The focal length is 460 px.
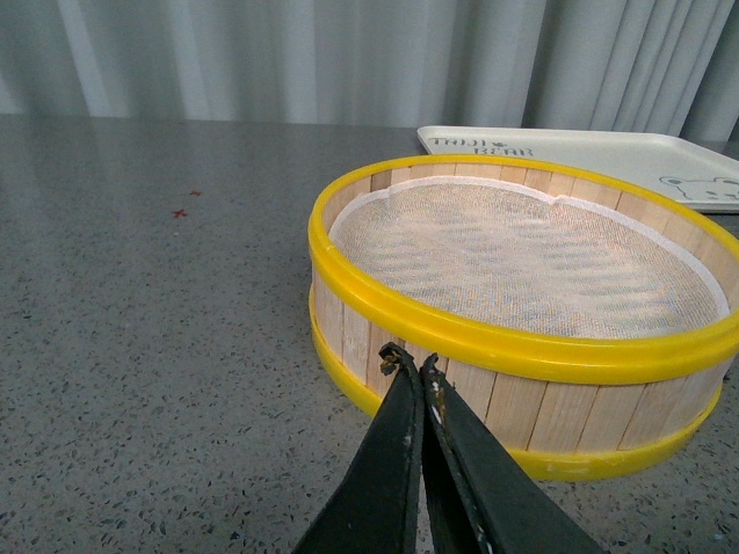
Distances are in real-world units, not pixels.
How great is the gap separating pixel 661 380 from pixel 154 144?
59.2cm

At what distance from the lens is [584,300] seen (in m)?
0.25

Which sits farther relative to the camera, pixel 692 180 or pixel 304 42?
pixel 304 42

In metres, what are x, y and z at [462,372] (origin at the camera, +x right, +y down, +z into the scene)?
(0.034, 0.035, 0.168)

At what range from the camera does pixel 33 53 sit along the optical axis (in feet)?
2.13

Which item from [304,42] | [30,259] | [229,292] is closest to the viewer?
[229,292]

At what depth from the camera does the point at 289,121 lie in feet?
2.31

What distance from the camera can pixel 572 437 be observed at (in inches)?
6.78

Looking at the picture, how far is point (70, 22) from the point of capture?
2.002 ft

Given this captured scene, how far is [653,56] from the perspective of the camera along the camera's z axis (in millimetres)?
646

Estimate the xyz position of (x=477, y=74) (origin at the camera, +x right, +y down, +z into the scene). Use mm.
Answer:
(159, -299, 684)

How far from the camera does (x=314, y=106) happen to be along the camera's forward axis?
68.4 centimetres

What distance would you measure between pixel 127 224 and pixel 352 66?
44.5cm

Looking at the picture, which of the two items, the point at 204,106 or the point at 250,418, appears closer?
the point at 250,418

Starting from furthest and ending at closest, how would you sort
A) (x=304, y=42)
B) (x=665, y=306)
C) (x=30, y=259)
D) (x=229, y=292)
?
(x=304, y=42), (x=30, y=259), (x=229, y=292), (x=665, y=306)

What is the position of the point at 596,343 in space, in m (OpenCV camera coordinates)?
(0.076, 0.022, 0.154)

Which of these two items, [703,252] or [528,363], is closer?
[528,363]

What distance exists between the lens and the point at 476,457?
70mm

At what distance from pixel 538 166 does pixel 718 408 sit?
18.6 centimetres

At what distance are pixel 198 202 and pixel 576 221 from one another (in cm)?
31.4

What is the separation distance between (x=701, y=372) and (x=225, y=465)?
0.18 m

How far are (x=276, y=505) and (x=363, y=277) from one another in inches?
3.62

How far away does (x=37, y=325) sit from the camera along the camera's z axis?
0.25 metres
